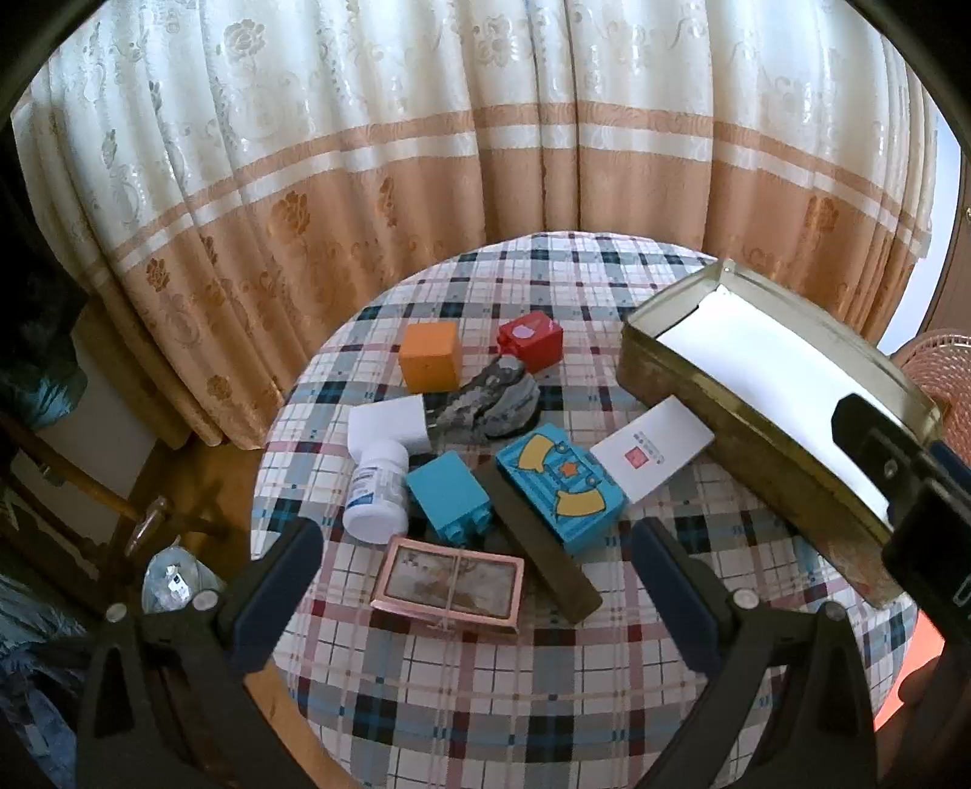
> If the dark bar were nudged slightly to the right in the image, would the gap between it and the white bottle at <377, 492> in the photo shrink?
no
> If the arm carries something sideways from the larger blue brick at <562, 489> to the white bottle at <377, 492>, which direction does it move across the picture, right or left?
left
